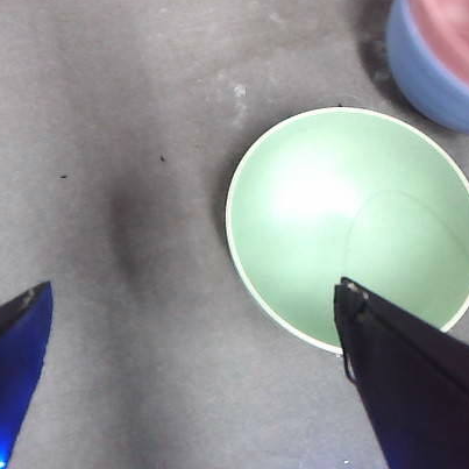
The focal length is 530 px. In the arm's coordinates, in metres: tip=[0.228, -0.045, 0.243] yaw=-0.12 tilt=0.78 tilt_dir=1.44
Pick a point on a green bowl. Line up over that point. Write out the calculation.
Green bowl: at (355, 226)
Spot straight below the gripper: (192, 389)
Error right in the picture: about 0.113 m
Error up in the picture: about 0.104 m
Picture right, in the arm's axes = (cos(yaw), sin(yaw)) = (cos(-0.12), sin(-0.12)) = (0.993, -0.120)
Picture up, in the arm's axes = (-sin(yaw), cos(yaw)) = (0.120, 0.993)
Move = error right * picture right + error up * picture up = 0.113 * (0.993, -0.120) + 0.104 * (0.120, 0.993) = (0.125, 0.090) m
New position = tip + move = (0.228, -0.045) + (0.125, 0.090) = (0.353, 0.045) m
Length of the move = sqrt(0.125^2 + 0.090^2) = 0.154 m
Lined up before the move (within 0.02 m)? 0.154 >= 0.02, so no
